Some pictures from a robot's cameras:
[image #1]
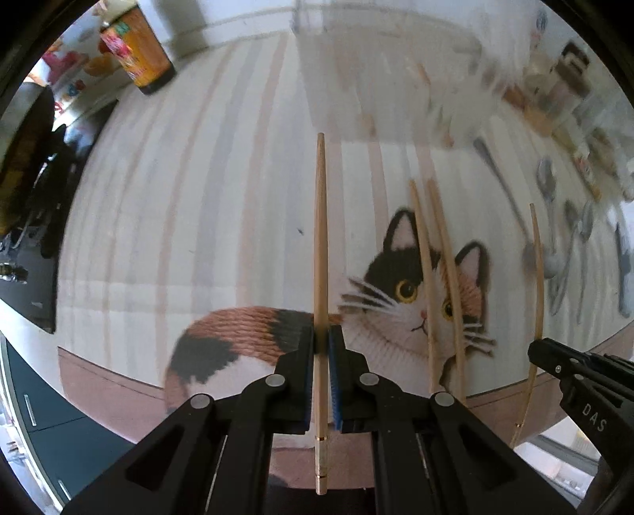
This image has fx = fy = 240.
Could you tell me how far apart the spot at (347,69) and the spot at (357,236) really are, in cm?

19.9 cm

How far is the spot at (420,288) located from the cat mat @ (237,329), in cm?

13.1 cm

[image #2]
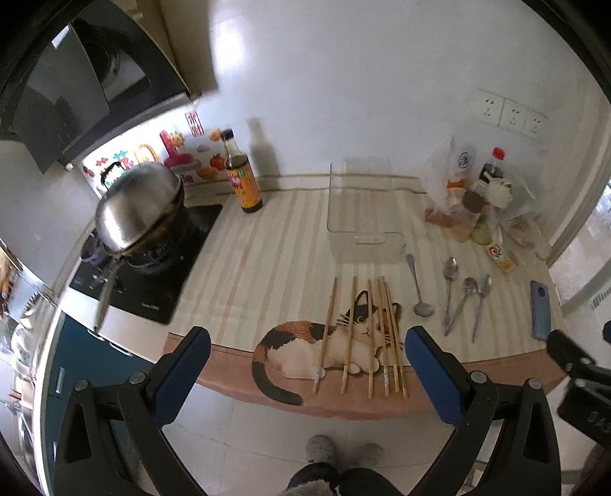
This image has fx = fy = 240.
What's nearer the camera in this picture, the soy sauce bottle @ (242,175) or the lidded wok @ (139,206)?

the lidded wok

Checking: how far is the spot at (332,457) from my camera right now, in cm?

72.8 cm

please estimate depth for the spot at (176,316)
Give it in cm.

45.0 cm

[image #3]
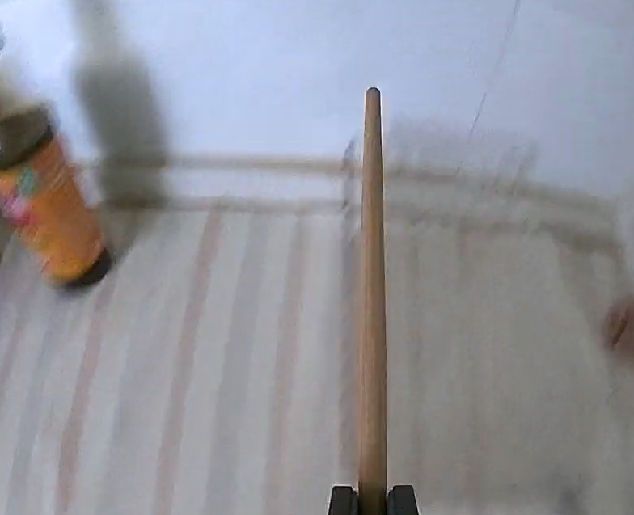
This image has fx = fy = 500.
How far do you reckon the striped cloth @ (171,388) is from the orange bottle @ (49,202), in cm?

15.9 cm

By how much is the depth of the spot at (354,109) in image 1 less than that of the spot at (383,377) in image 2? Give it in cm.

15.1 cm

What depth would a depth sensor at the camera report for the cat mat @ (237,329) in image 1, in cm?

16.0 cm

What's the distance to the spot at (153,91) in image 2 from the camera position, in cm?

33.6 cm

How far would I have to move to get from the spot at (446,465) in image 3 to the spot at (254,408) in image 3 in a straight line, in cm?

13.9 cm

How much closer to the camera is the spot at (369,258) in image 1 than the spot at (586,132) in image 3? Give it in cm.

18.0 cm

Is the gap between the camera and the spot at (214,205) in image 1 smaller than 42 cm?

yes

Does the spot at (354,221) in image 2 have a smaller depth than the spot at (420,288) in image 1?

no

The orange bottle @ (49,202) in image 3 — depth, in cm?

30.7 cm

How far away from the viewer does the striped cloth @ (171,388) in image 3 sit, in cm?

33.6 cm

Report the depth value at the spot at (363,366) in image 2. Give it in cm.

35.5 cm

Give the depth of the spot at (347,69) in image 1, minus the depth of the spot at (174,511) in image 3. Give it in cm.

-8.5 cm

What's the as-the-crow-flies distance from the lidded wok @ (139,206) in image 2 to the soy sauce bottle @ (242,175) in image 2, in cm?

25.7 cm

